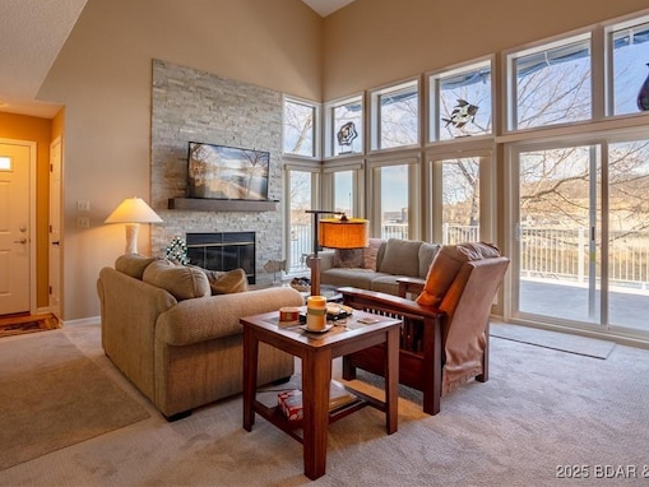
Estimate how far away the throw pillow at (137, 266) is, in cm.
293.0
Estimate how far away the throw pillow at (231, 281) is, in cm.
265.4
